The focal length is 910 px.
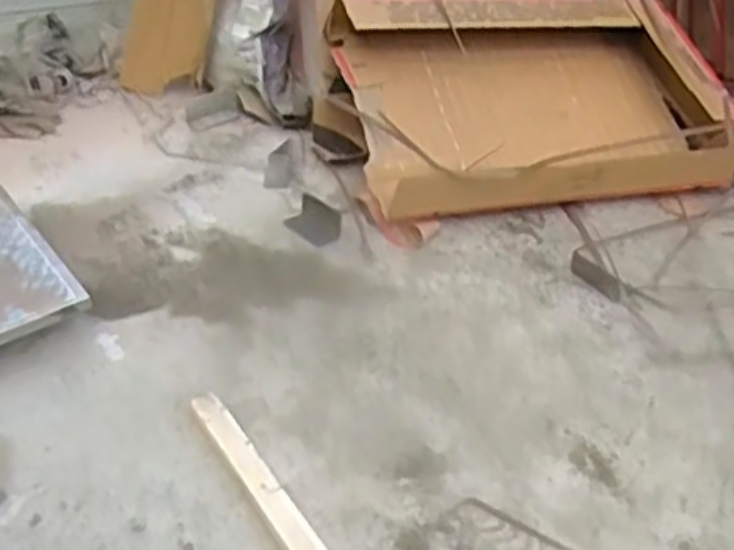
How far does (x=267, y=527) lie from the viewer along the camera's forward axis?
904 mm

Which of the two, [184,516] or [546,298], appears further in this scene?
[546,298]

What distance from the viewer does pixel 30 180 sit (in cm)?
132.3

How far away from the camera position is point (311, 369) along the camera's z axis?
1.079 meters

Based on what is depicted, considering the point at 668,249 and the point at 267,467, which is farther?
the point at 668,249

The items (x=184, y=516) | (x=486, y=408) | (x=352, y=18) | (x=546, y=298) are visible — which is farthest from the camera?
(x=352, y=18)

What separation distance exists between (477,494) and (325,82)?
0.779m

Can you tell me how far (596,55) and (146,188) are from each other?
0.778m

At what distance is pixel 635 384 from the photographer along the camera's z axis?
1.089 meters

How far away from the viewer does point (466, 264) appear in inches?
49.48

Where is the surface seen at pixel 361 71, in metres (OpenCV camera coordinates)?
(-0.009, -0.325, 1.439)

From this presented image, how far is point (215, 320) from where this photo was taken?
3.735 feet

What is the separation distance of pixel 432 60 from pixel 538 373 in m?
0.588

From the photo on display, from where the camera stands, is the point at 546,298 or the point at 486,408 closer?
the point at 486,408

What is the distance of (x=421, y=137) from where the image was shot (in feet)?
4.716

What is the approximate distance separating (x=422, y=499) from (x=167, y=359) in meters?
0.357

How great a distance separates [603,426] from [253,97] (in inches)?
32.39

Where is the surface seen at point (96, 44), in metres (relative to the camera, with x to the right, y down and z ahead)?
(-0.498, -0.424, 1.652)

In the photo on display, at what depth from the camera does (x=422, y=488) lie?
950mm

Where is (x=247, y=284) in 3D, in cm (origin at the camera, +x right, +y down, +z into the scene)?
(-15.8, 1.2, 119.5)

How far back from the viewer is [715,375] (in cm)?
110.1

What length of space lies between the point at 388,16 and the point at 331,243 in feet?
1.251

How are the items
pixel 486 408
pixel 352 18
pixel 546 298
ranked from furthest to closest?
pixel 352 18 > pixel 546 298 > pixel 486 408
